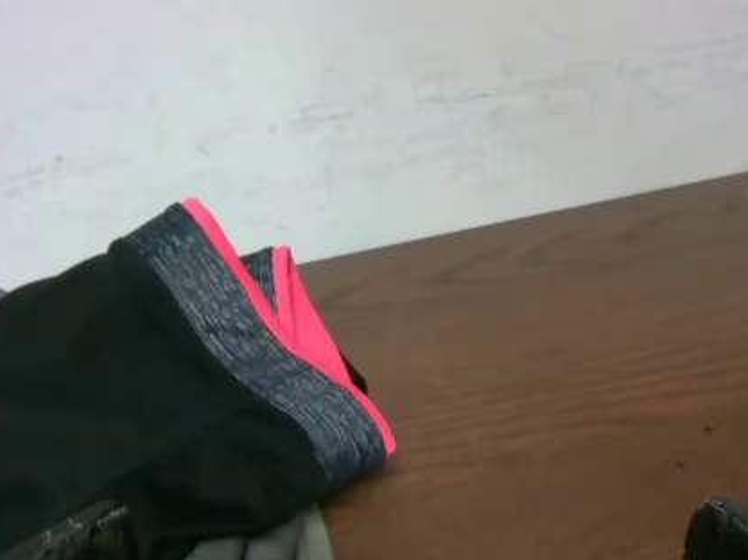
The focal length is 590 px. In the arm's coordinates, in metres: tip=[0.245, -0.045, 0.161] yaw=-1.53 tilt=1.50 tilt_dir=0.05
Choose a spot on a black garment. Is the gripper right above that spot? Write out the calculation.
Black garment: at (90, 413)
Going straight down, the gripper lands: below the picture
Error right in the picture: about -0.143 m
Error up in the picture: about 0.127 m
Picture right, in the arm's axes = (cos(yaw), sin(yaw)) = (cos(-1.53), sin(-1.53)) = (0.041, -0.999)
Picture up, in the arm's axes = (-sin(yaw), cos(yaw)) = (0.999, 0.041)
Move = error right * picture right + error up * picture up = -0.143 * (0.041, -0.999) + 0.127 * (0.999, 0.041) = (0.121, 0.148) m
New position = tip + move = (0.245, -0.045) + (0.121, 0.148) = (0.366, 0.103) m
Distance to move = sqrt(0.121^2 + 0.148^2) = 0.191 m
Lined up (within 0.02 m)? 0.191 >= 0.02, so no
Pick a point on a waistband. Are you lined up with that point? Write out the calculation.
Waistband: at (268, 350)
Going straight down, the gripper lands: below the picture
Error right in the picture: about -0.082 m
Error up in the picture: about 0.188 m
Picture right, in the arm's axes = (cos(yaw), sin(yaw)) = (cos(-1.53), sin(-1.53)) = (0.041, -0.999)
Picture up, in the arm's axes = (-sin(yaw), cos(yaw)) = (0.999, 0.041)
Move = error right * picture right + error up * picture up = -0.082 * (0.041, -0.999) + 0.188 * (0.999, 0.041) = (0.184, 0.090) m
New position = tip + move = (0.245, -0.045) + (0.184, 0.090) = (0.429, 0.045) m
Distance to move = sqrt(0.184^2 + 0.090^2) = 0.205 m
Lined up (within 0.02 m)? 0.205 >= 0.02, so no
